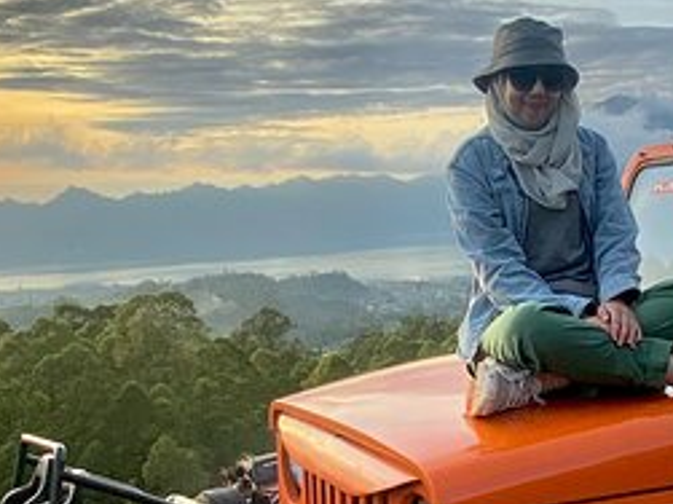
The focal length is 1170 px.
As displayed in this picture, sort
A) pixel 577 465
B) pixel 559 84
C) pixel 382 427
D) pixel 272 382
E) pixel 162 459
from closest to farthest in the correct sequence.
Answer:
pixel 577 465
pixel 382 427
pixel 559 84
pixel 162 459
pixel 272 382

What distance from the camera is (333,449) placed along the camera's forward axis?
2989mm

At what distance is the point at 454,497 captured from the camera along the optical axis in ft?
7.64

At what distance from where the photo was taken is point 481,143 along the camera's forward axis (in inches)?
139

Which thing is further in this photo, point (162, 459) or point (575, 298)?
point (162, 459)

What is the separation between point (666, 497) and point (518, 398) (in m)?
0.49

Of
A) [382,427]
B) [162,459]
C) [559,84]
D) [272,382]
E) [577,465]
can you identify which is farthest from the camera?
[272,382]

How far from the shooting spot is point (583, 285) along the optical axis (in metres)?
3.51

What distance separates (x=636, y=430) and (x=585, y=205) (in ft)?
3.79

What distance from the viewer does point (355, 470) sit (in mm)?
2742

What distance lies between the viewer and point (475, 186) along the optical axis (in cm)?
347

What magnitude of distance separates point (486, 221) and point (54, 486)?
395 centimetres

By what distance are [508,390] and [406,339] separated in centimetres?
1250

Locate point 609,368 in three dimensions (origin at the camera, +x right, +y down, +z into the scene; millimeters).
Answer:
(683, 292, 2875)

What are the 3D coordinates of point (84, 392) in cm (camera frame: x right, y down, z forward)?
(-385, 219, 1883)

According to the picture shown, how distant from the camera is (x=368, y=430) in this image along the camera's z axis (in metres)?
2.85

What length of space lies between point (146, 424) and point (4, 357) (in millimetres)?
3602

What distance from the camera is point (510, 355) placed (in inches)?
114

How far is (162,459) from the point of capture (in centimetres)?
1677

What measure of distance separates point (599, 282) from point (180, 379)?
1692 centimetres

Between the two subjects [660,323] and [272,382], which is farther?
[272,382]

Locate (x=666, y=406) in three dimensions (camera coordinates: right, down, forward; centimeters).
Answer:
(78, 37, 272)

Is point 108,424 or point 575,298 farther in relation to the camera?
point 108,424
